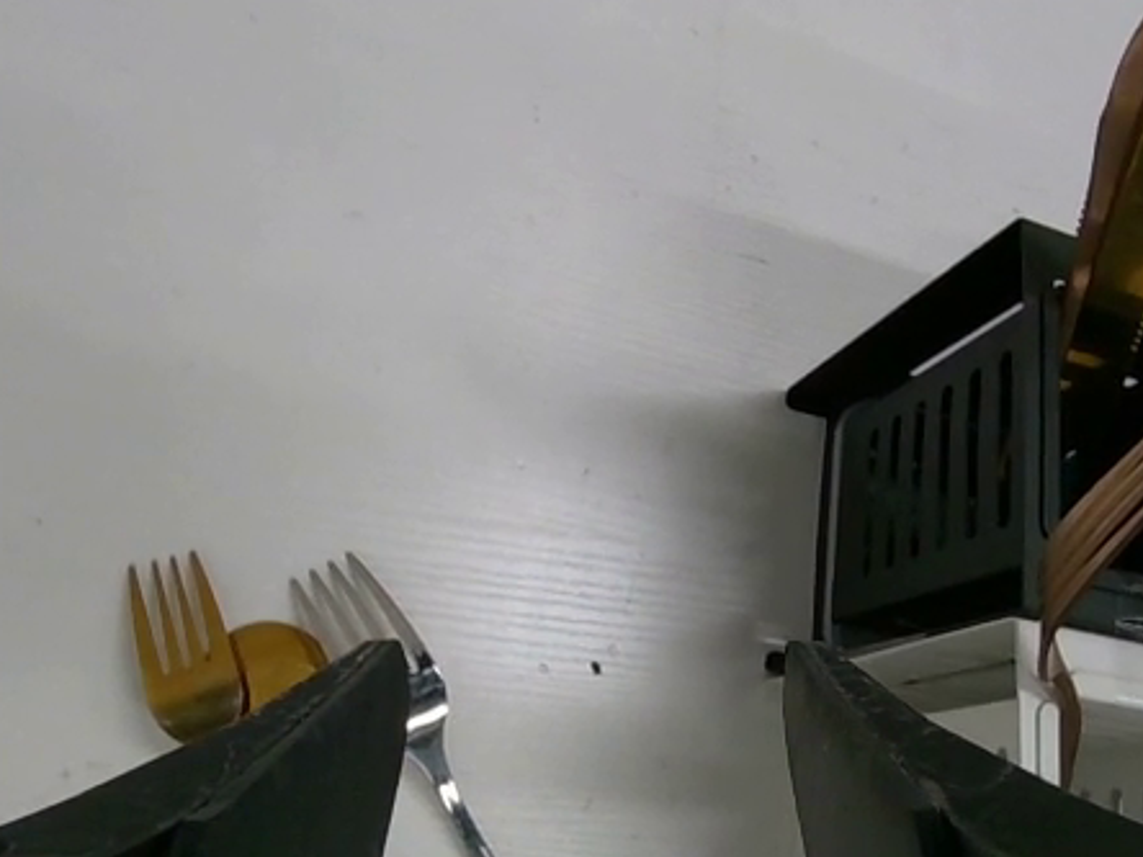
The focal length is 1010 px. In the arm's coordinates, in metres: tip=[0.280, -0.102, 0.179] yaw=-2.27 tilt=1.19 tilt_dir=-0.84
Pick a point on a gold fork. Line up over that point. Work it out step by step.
Gold fork: pixel (194, 680)
Spot straight below the gripper: (416, 752)
Offset right in the image: about -0.062 m
Offset up in the image: about 0.017 m
Image right, in the arm's axes = (cos(yaw), sin(yaw)) = (cos(-2.27), sin(-2.27)) = (-0.644, -0.765)
Image up, in the arm's axes = (-sin(yaw), cos(yaw)) = (0.765, -0.644)
Move = offset right * image right + offset up * image up = -0.062 * (-0.644, -0.765) + 0.017 * (0.765, -0.644) = (0.053, 0.036) m
New position = tip + move = (0.280, -0.102) + (0.053, 0.036) = (0.333, -0.066) m
Distance to move = sqrt(0.053^2 + 0.036^2) = 0.064 m
Lined up before the move (within 0.02 m)? 0.064 >= 0.02, so no
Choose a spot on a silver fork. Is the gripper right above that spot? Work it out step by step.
Silver fork: pixel (348, 608)
Spot straight below the gripper: (416, 752)
Offset right in the image: about -0.023 m
Offset up in the image: about 0.042 m
Image right, in the arm's axes = (cos(yaw), sin(yaw)) = (cos(-2.27), sin(-2.27)) = (-0.644, -0.765)
Image up, in the arm's axes = (-sin(yaw), cos(yaw)) = (0.765, -0.644)
Move = offset right * image right + offset up * image up = -0.023 * (-0.644, -0.765) + 0.042 * (0.765, -0.644) = (0.047, -0.009) m
New position = tip + move = (0.280, -0.102) + (0.047, -0.009) = (0.327, -0.111) m
Distance to move = sqrt(0.047^2 + (-0.009)^2) = 0.048 m
Lined up (within 0.02 m)? 0.048 >= 0.02, so no
